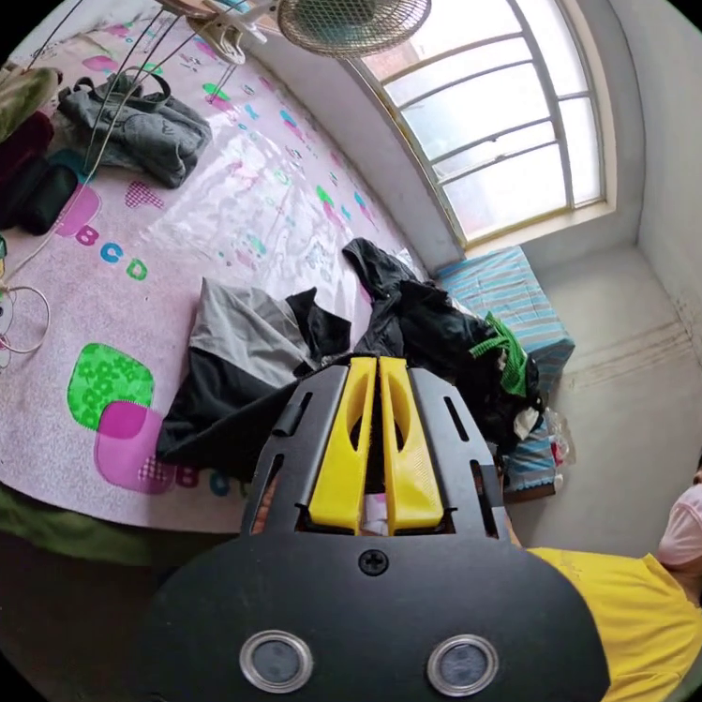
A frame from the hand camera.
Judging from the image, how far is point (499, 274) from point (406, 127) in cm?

149 centimetres

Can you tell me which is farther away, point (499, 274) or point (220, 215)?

Point (499, 274)

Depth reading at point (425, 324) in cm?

112 centimetres

